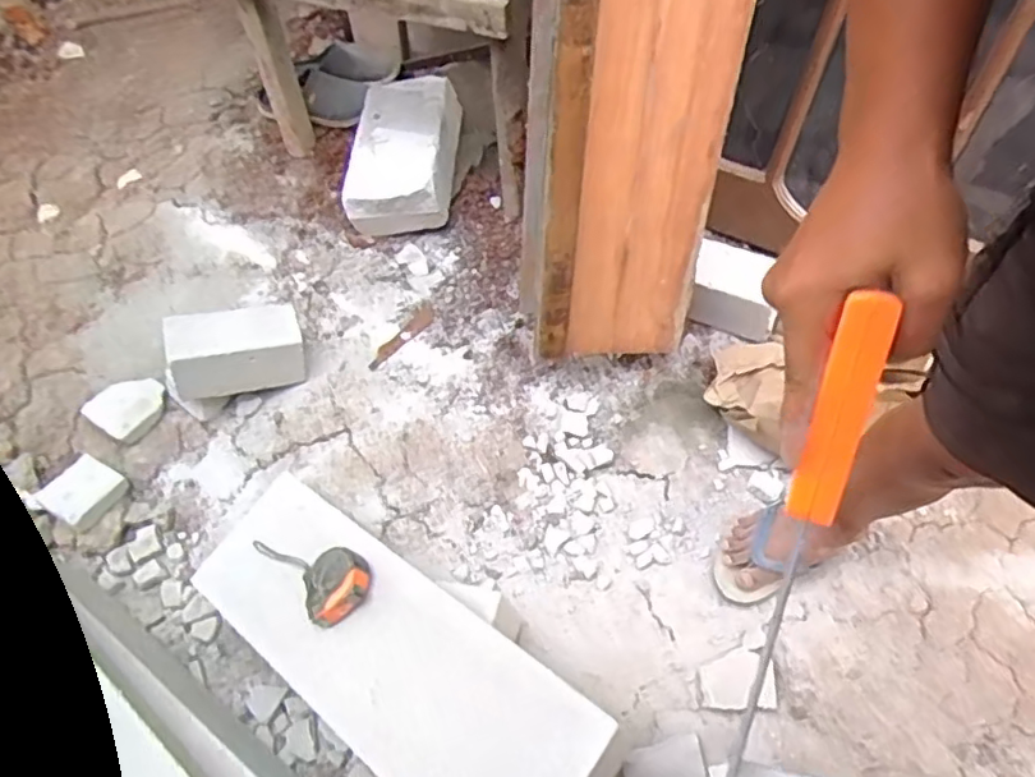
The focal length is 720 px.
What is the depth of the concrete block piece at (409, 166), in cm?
142.9
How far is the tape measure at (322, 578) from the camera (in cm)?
95.3
